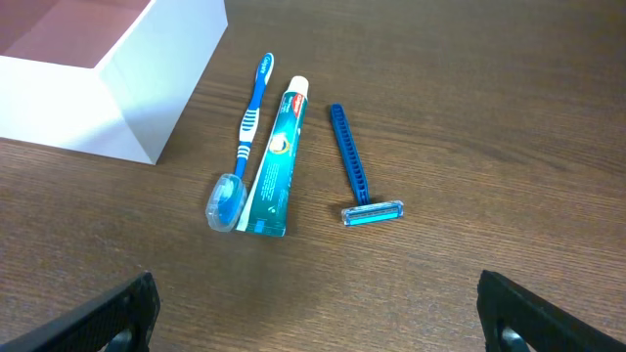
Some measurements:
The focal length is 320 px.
**what depth is pixel 273,337 at**
18.9 centimetres.

**Straight-line distance, pixel 381,274 to pixel 184,43?**
23.3 centimetres.

**Find the distance between pixel 339,93 and the camera.**
30.2 centimetres.

**What's the camera's distance to pixel 381,274?**
21.3 centimetres.

**When you look at this picture and think about how far things are from the camera, which would you say is nearer, pixel 509,286 or pixel 367,246?**
Pixel 509,286.

**Quick check: how far is pixel 509,286 from pixel 326,250?**
14.6 centimetres.

